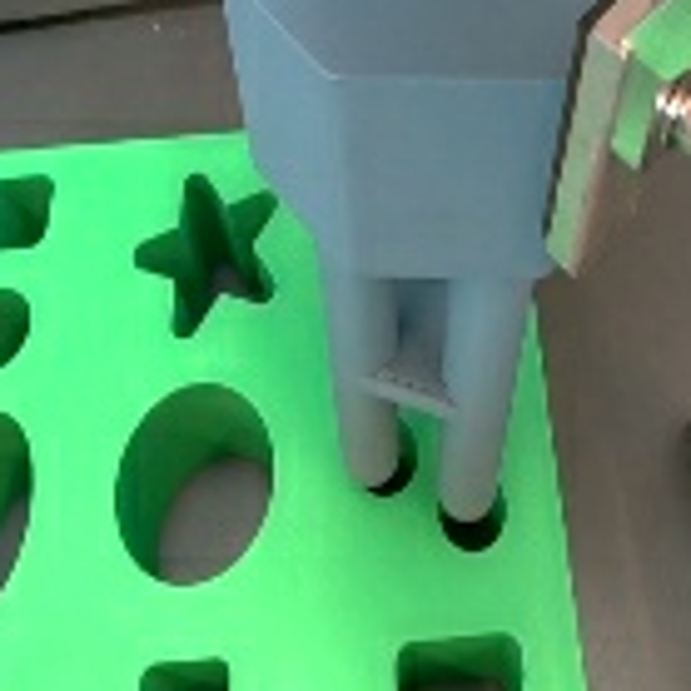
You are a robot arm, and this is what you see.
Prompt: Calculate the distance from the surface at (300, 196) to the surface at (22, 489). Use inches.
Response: About 8.2 inches apart.

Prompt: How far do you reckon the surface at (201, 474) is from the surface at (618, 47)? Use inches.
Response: My estimate is 9.5 inches.

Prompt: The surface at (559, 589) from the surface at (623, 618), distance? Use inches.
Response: I'd say 2.3 inches.

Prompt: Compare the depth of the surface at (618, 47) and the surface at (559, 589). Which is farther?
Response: The surface at (559, 589) is the farther one.

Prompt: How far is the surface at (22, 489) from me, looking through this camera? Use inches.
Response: That's 12.6 inches.

